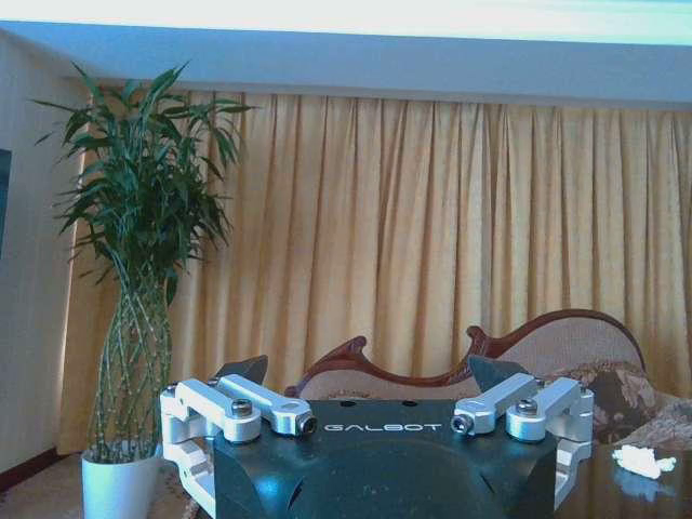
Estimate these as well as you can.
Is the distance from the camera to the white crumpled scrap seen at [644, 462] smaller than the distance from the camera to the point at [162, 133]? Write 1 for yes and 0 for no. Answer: 1
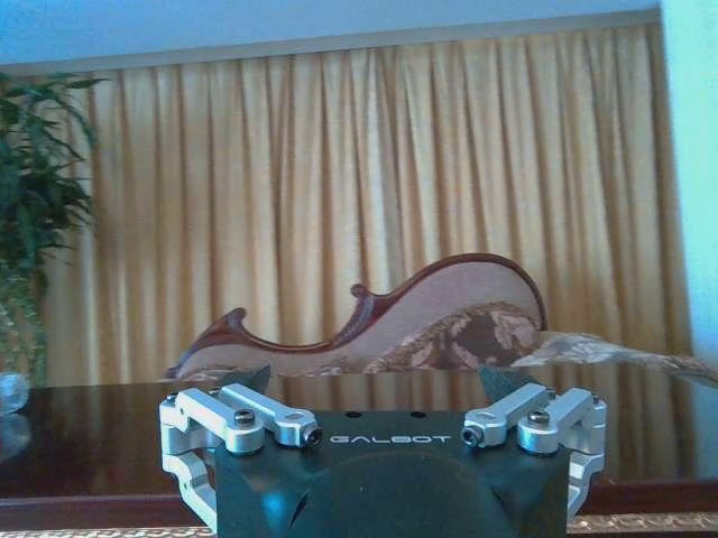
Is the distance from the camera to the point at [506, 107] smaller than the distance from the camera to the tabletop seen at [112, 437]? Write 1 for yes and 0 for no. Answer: 0
